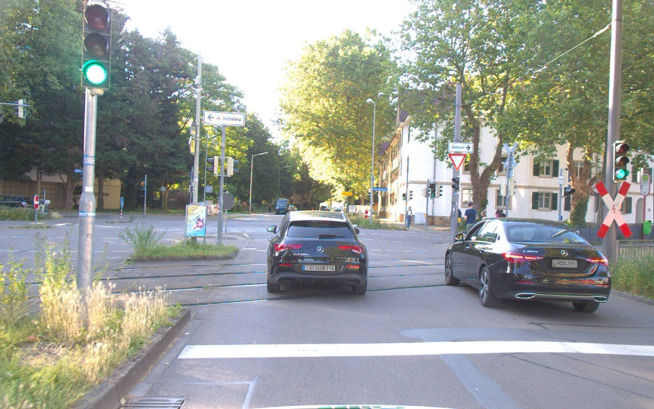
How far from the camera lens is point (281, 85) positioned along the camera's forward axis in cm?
6117

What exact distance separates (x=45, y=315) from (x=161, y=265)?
600cm

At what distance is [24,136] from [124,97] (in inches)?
357

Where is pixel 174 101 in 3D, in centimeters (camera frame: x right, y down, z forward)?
(-1630, -986, 5683)

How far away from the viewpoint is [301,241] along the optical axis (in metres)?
8.76

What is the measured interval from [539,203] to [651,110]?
2493cm

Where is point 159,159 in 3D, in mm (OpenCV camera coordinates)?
(-16109, -3704, 51248)

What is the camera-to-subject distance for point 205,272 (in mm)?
12055

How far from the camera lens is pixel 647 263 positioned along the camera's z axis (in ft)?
34.1

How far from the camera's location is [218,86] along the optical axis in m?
60.2

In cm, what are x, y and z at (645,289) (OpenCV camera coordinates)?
(607, 163, 1064)

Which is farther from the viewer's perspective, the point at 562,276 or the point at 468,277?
the point at 468,277

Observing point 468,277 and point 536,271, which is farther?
point 468,277

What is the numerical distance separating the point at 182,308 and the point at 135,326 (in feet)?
4.86

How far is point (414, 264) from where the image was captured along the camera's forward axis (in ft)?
51.7

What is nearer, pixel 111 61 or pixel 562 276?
pixel 111 61

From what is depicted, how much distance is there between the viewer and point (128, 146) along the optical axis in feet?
165

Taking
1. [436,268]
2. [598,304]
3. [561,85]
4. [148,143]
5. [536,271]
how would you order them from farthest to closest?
[148,143], [561,85], [436,268], [598,304], [536,271]

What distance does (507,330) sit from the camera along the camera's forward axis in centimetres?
702

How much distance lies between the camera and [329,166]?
67.9 metres

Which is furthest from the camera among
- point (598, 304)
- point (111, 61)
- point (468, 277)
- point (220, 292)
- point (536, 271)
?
point (468, 277)

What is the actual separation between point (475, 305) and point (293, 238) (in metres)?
3.14

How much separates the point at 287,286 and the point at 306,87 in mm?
49341
